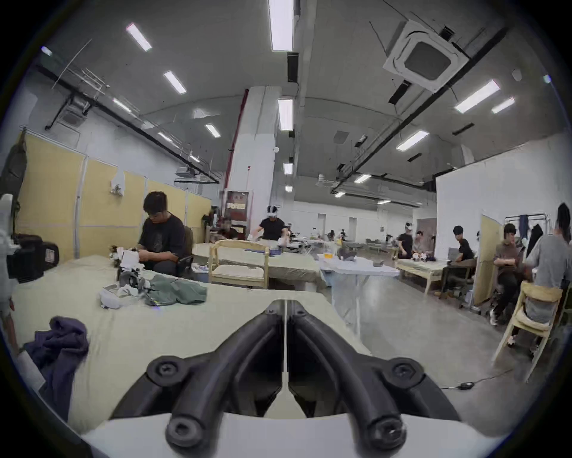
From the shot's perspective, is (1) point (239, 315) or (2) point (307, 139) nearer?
(1) point (239, 315)

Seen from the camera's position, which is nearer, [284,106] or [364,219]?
[284,106]

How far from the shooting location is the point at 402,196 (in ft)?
28.471

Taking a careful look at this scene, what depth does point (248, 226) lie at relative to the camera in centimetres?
401.3

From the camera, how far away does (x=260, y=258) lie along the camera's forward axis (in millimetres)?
2151

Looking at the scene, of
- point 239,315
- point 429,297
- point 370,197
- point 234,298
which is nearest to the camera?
point 239,315

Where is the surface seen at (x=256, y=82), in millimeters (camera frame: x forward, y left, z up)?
(3894, 920, 4543)

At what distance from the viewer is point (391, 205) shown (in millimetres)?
8861

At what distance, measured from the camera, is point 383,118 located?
4569 millimetres

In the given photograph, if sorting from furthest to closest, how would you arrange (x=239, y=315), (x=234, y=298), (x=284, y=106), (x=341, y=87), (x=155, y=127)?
1. (x=155, y=127)
2. (x=341, y=87)
3. (x=284, y=106)
4. (x=234, y=298)
5. (x=239, y=315)

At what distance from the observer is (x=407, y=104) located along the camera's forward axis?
11.602ft

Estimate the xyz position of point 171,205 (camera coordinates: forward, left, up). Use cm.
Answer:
(229.4, 183.7, 37.7)

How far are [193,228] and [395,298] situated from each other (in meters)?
3.790

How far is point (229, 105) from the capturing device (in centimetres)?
469.5

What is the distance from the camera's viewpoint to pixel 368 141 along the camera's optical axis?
6472 millimetres

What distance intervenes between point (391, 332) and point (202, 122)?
28.032 ft

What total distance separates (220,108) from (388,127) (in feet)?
20.476

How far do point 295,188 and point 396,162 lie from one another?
18.899ft

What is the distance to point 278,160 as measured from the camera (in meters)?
8.705

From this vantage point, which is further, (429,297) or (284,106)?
(284,106)

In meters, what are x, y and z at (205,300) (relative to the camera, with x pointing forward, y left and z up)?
(0.754, 0.413, -0.361)

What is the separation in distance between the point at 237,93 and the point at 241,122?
5.288 feet

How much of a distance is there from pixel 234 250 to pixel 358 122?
6161mm
